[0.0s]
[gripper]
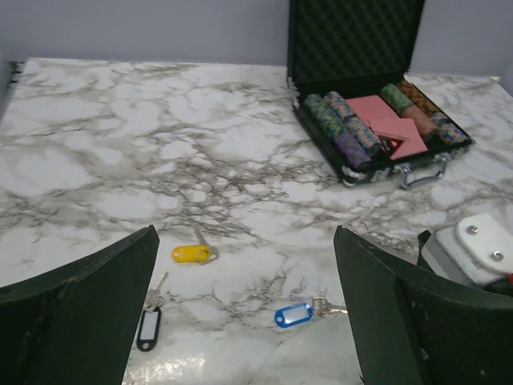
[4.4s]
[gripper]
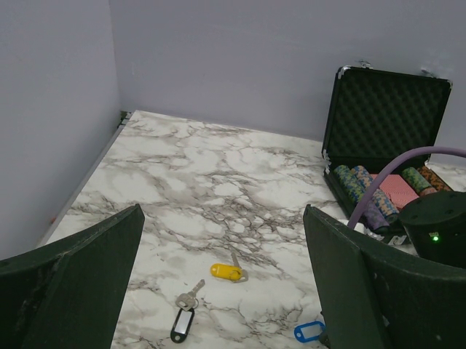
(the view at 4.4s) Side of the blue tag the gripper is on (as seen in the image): left
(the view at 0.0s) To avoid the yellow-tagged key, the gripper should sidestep right.
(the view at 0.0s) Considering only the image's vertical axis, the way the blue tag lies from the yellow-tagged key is down.
